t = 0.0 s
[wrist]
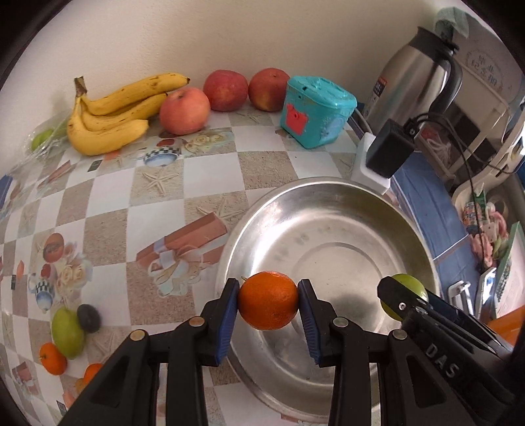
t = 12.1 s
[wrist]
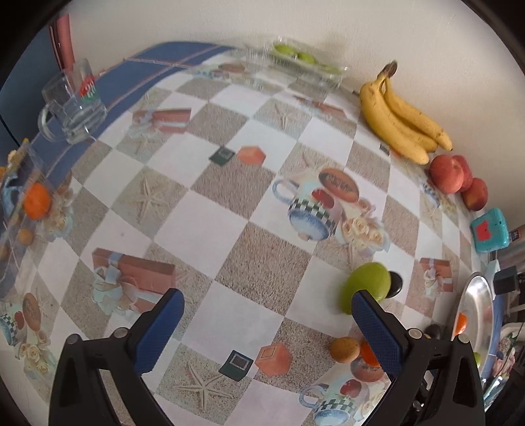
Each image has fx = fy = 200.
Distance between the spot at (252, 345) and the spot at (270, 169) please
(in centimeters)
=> 16.9 cm
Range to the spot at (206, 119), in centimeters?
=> 21.5 cm
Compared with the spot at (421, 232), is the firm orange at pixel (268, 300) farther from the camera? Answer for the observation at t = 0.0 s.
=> nope
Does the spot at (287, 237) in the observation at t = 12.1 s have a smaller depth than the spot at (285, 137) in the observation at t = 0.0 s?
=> yep
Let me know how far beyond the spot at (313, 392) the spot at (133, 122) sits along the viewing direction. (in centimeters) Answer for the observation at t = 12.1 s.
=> 6.6 cm
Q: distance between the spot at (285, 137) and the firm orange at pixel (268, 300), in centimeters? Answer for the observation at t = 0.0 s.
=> 24.0 cm
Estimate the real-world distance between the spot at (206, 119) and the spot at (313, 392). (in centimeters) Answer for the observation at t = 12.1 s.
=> 31.5 cm
